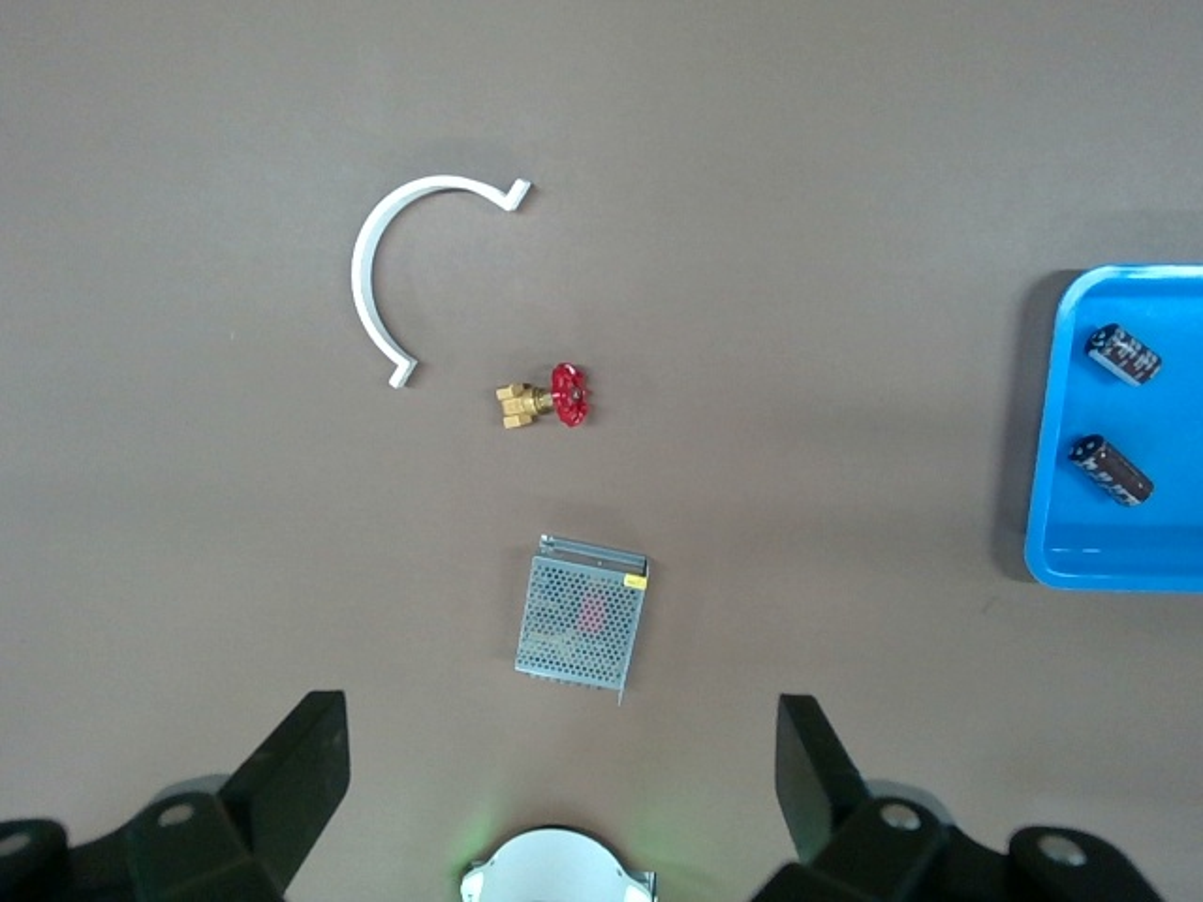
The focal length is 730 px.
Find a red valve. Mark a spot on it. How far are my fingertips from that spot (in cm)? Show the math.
Where the fingertips would meet: pixel (561, 734), depth ~ 16.4 cm
Red valve: pixel (570, 389), depth ~ 58.5 cm
Ahead = object depth - fingertip depth = 58.5 - 16.4 = 42.1 cm
Right of the fingertips ~ -1.9 cm
Down from the fingertips ~ -11.8 cm
Straight-line distance = sqrt(ahead**2 + right**2 + down**2) = sqrt(42.1**2 + (-1.9)**2 + (-11.8)**2) = 43.8 cm
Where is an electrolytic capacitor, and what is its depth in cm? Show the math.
Location: (1093, 451)
Opposite edges: (1079, 441), (1144, 501)
Size in the image = sqrt((1144 - 1079)**2 + (501 - 441)**2) = 88 px
Real size ~ 6.9 cm
Depth = focal length * real size / size in the image = 730 * 6.9 / 88 = 57.2 cm
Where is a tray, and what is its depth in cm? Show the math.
Location: (1087, 544)
Opposite edges: (1113, 265), (1113, 589)
Size in the image = 589 - 265 = 324 px
Real size ~ 26.3 cm
Depth = focal length * real size / size in the image = 730 * 26.3 / 324 = 59.3 cm
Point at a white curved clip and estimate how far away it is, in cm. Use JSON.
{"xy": [416, 188], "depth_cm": 57.7}
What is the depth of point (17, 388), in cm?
65.2
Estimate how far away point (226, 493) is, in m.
0.663
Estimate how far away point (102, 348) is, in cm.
64.0
